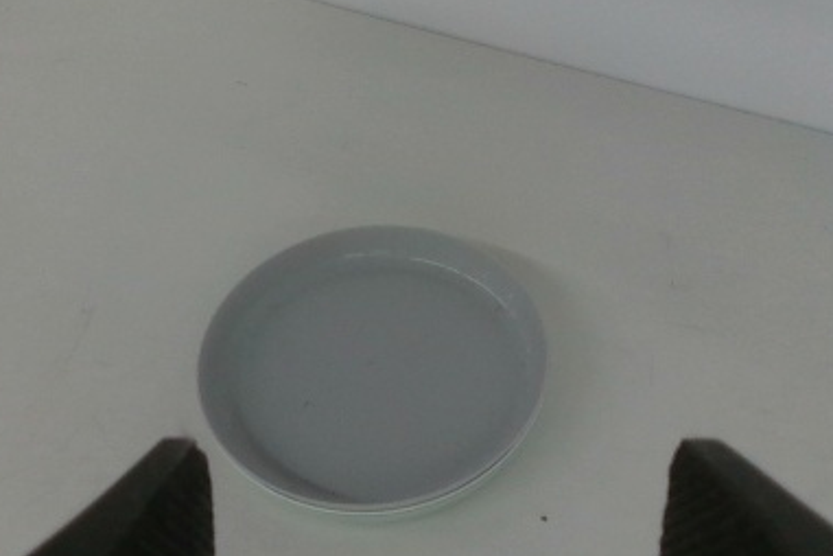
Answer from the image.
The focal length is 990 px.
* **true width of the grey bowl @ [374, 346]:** 7.2 inches
